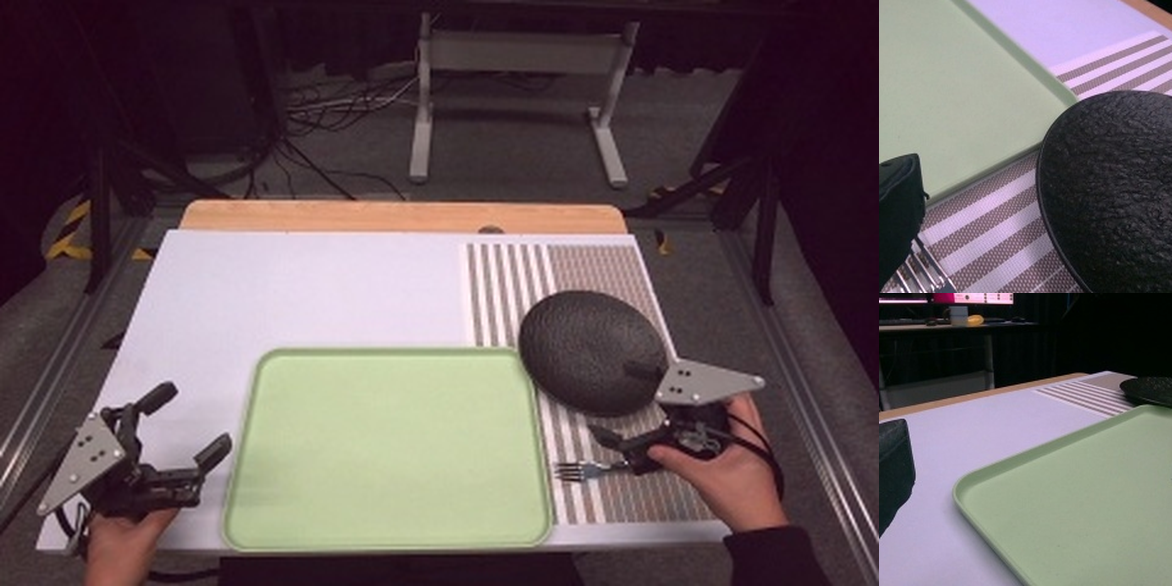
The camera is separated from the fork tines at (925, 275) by 159 millimeters.
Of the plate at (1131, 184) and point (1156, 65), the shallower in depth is the plate at (1131, 184).
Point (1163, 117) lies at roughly 248 millimeters from the camera.
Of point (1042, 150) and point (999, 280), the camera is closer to point (999, 280).
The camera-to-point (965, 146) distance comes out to 221 millimeters.
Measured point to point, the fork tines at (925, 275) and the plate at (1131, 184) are 151 millimeters apart.
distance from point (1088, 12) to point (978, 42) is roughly 186 millimeters
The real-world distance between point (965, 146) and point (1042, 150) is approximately 64 millimeters.
